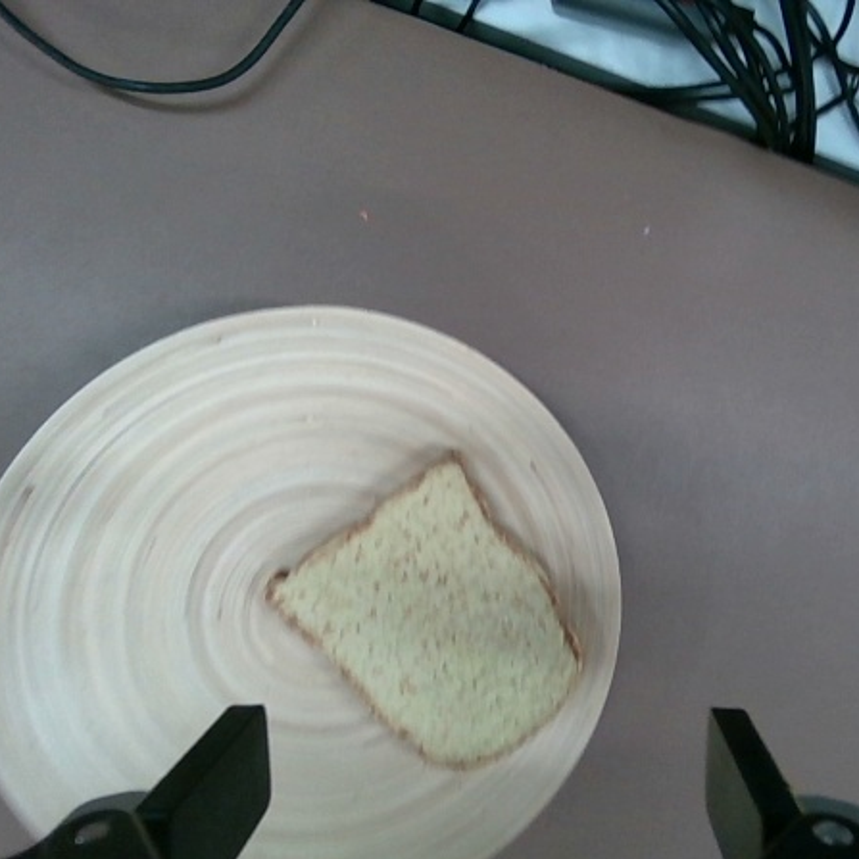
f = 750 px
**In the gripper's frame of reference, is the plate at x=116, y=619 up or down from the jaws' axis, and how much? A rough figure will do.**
1 inch down

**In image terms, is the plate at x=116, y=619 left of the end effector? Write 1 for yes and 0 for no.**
1

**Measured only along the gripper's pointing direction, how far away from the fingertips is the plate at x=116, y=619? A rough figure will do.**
7 inches

